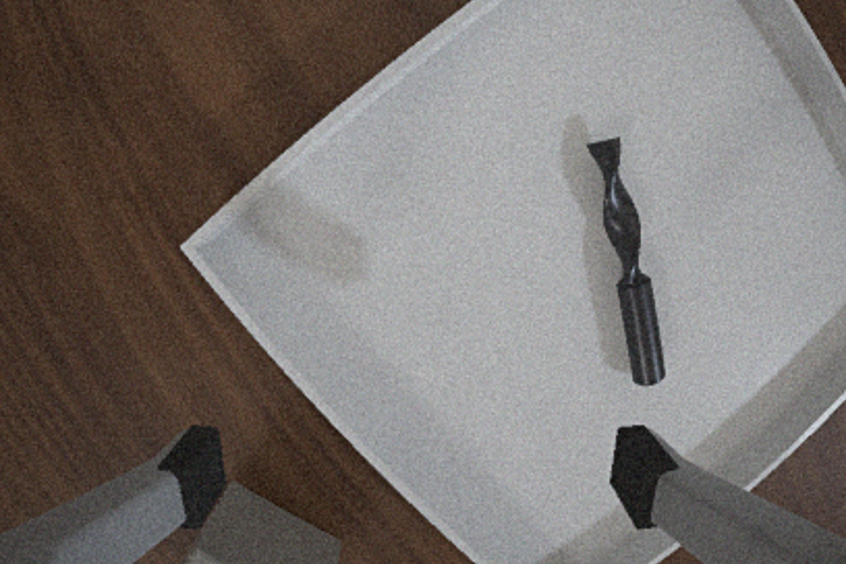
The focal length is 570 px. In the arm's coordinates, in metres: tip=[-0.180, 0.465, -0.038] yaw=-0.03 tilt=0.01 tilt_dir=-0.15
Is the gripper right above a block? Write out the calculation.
Block: at (256, 556)
Where the gripper would land: (416, 376)
Error right in the image ≈ -0.055 m
Error up in the image ≈ -0.058 m
Image right, in the arm's axes = (cos(yaw), sin(yaw)) = (cos(-0.03), sin(-0.03)) = (1.000, -0.030)
Image up, in the arm's axes = (-sin(yaw), cos(yaw)) = (0.030, 1.000)
Move = error right · image right + error up · image up = -0.055 · (1.000, -0.030) + (-0.058) · (0.030, 1.000) = (-0.057, -0.056) m
New position = tip + move = (-0.180, 0.465) + (-0.057, -0.056) = (-0.237, 0.409) m
Distance to move = √((-0.057)² + (-0.056)²) = 0.080 m
Lined up (within 0.02 m)? 0.080 ≥ 0.02, so no
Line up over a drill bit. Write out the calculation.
Drill bit: at (635, 283)
Where the gripper would land: (416, 376)
Error right in the image ≈ 0.072 m
Error up in the image ≈ 0.034 m
Image right, in the arm's axes = (cos(yaw), sin(yaw)) = (cos(-0.03), sin(-0.03)) = (1.000, -0.030)
Image up, in the arm's axes = (-sin(yaw), cos(yaw)) = (0.030, 1.000)
Move = error right · image right + error up · image up = 0.072 · (1.000, -0.030) + 0.034 · (0.030, 1.000) = (0.073, 0.032) m
New position = tip + move = (-0.180, 0.465) + (0.073, 0.032) = (-0.107, 0.497) m
Distance to move = √(0.073² + 0.032²) = 0.080 m
Already lined up (within 0.02 m)? 0.080 ≥ 0.02, so no
